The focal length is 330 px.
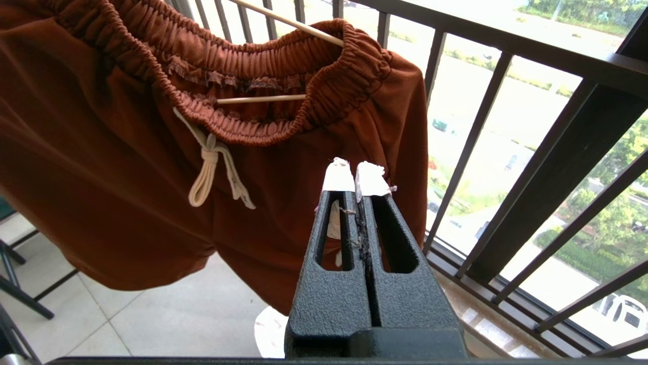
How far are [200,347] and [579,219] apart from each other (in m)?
1.16

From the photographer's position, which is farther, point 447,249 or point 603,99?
point 447,249

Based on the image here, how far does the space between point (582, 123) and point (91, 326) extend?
1485mm

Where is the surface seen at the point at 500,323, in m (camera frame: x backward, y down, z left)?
(-0.946, 0.409, -0.508)

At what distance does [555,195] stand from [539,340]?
0.46 meters

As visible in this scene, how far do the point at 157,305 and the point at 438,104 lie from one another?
45.86 inches

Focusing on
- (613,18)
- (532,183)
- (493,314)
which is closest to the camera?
(613,18)

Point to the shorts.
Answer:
[126, 152]

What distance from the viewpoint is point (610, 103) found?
517mm

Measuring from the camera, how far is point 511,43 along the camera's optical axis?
0.55 meters

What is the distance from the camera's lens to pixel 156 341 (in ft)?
3.65

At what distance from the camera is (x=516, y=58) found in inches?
22.65

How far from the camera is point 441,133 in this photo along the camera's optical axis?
2.657ft

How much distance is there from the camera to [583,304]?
769mm

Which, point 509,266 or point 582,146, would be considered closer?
point 582,146

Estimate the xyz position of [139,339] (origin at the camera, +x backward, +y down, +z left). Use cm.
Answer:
(-111.2, 53.7, 63.9)

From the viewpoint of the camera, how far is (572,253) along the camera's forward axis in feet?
2.46

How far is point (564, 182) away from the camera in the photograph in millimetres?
654
